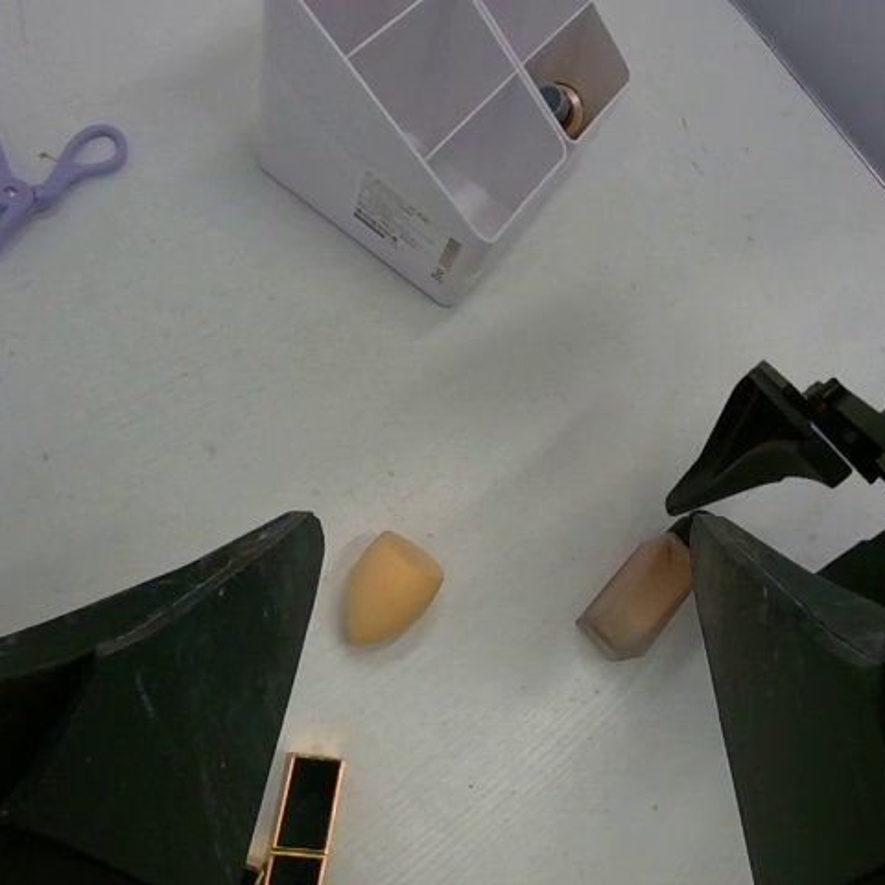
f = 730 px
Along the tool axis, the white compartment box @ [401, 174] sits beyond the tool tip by 25.3 centimetres.
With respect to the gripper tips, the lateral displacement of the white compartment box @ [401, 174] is 6.0 centimetres to the left.
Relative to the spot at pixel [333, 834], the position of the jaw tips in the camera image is higher.
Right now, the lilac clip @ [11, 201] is 34.6 centimetres from the gripper tips.
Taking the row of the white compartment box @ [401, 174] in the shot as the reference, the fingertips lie below it.
